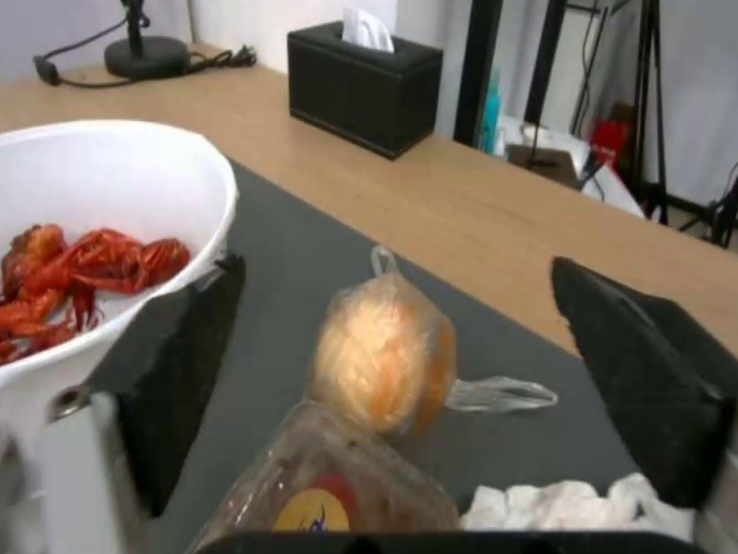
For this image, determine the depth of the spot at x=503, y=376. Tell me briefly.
Maybe 292 millimeters.
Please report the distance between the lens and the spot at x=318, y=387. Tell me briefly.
I'd estimate 263 millimeters.
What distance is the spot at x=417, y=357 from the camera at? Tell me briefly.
It's roughly 254 millimeters from the lens.
